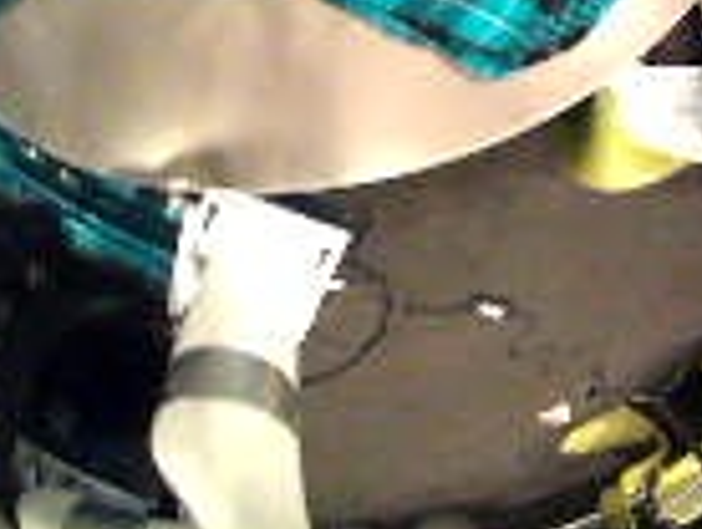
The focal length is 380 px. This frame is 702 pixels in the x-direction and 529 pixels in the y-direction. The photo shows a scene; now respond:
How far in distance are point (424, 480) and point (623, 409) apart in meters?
1.282

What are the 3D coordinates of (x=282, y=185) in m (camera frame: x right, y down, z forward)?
(-0.049, -0.052, 0.274)

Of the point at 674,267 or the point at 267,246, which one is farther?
the point at 674,267

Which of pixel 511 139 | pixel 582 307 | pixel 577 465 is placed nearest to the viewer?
pixel 511 139

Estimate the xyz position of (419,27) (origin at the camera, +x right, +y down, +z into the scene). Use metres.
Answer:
(0.033, -0.139, 0.198)

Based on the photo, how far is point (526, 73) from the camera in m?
0.222

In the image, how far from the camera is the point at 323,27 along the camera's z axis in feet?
0.690

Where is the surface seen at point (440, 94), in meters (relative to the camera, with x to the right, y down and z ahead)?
(0.054, -0.112, 0.234)

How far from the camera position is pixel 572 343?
1.603 metres

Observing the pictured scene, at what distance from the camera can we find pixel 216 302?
12.47 inches

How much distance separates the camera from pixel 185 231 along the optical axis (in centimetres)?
36.0

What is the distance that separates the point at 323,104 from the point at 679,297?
211.1cm

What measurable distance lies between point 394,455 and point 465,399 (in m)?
0.543

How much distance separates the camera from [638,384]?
1.952m

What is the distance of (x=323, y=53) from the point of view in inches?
8.65

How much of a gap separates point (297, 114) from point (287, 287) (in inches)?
6.45

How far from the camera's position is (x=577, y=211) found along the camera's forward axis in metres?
1.171

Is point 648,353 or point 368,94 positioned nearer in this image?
point 368,94

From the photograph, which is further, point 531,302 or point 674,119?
point 531,302

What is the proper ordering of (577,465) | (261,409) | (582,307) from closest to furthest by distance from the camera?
(261,409) → (582,307) → (577,465)

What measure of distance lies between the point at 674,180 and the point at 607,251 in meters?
0.404

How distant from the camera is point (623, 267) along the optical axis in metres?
1.350

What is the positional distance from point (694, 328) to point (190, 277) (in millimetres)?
2523
